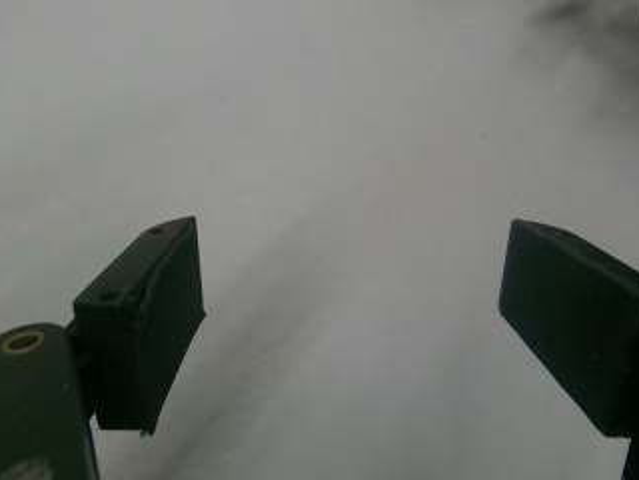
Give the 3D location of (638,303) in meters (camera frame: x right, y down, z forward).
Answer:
(0.053, 0.010, 0.072)

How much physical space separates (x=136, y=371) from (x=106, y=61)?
6.63 inches

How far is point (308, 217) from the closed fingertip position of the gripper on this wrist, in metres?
0.07

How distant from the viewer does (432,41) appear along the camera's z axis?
10.06 inches

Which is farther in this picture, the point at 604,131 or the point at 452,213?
the point at 604,131

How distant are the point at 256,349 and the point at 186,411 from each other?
0.03 metres

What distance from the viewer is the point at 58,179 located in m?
0.16

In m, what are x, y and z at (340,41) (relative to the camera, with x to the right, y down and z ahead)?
(0.011, -0.107, 0.234)

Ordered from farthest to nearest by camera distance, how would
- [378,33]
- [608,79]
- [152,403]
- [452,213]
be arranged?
1. [608,79]
2. [378,33]
3. [452,213]
4. [152,403]

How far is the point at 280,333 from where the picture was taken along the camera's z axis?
154mm

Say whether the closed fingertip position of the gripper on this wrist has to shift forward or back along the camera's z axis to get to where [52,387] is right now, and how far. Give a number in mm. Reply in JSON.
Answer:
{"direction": "back", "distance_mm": 57}

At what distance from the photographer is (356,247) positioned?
0.583 ft

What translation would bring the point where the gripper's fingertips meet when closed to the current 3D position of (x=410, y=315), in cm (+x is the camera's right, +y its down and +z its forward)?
(2.9, 2.7, 5.8)

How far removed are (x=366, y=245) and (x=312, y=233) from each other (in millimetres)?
23

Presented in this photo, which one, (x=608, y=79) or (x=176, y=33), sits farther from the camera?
(x=608, y=79)

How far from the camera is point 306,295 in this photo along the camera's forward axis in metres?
0.16

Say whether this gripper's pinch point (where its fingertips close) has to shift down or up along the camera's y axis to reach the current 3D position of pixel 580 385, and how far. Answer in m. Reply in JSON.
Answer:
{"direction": "down", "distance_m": 0.026}

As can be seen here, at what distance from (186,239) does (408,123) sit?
0.16 meters

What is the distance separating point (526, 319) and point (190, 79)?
16.9 centimetres

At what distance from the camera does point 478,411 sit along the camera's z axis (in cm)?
16.0

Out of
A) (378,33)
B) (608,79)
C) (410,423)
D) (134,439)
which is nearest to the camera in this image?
(134,439)

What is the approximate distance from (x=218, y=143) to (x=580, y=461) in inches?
7.36

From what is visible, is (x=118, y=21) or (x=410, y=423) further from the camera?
(x=118, y=21)

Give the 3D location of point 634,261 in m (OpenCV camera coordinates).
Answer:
(0.154, 0.010, 0.216)

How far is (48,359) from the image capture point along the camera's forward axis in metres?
0.06

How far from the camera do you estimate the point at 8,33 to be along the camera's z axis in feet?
0.59

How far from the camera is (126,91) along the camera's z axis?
0.18m
